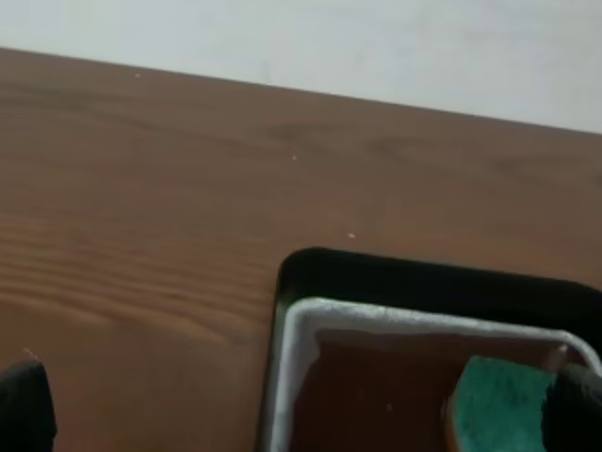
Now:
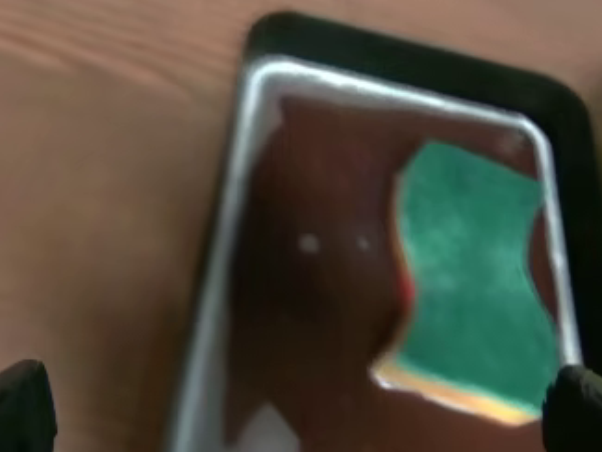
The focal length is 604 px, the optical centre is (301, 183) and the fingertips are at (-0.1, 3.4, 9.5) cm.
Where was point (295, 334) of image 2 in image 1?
out of view
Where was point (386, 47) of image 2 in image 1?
[411, 273]
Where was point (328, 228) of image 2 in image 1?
out of view
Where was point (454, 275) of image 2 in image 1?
out of view
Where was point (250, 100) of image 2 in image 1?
[287, 337]
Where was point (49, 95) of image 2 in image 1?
[90, 349]
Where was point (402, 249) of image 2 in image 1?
out of view
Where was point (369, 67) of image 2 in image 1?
[399, 296]
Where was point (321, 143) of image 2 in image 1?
[362, 371]
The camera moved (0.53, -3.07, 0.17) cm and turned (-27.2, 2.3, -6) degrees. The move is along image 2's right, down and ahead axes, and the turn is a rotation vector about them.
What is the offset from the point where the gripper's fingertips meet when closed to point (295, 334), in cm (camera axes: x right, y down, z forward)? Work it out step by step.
Same point in image 1: out of view, so can't triangulate
Depth by eye ≈ 25.6 cm
Right of the camera = (x - centre x) · depth / focal length = (295 - 301) · 25.6 / 604 = -0.3 cm
Down from the camera = (y - centre y) · depth / focal length = (334 - 183) · 25.6 / 604 = 6.4 cm
Offset = (right, down, depth) - fingertips = (-0.3, 6.4, 25.6) - (-0.1, 3.4, 9.5) = (-0.2, 3.0, 16.1) cm
Is that point where the fingertips would close? no
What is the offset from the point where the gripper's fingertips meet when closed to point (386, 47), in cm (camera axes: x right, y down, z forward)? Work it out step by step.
Same point in image 1: (411, 273)
Lens distortion: small
With the camera's turn undone = (411, 273) rotated by (27.2, -2.3, 6) degrees = (395, -10)
Parallax in y = -10 - 47 = -57 px
Pixels from centre = -10 - 183 = -193 px
Depth = (focal length · move down - pixels from centre · move ahead) / parallax = (604 · (-3.07) - (-193) · 0.17) / (-57) = (-1854.28 - (-32.81)) / (-57) = -1821.47 / (-57) = 32.0 cm
Right of the camera = (x - centre x) · depth / focal length = (386 - 301) · 32.0 / 604 = 4.5 cm
Down from the camera = (y - centre y) · depth / focal length = (47 - 183) · 32.0 / 604 = -7.2 cm
Offset = (right, down, depth) - fingertips = (4.5, -7.2, 32.0) - (-0.1, 3.4, 9.5) = (4.6, -10.6, 22.5) cm
Is that point where the fingertips would close? no
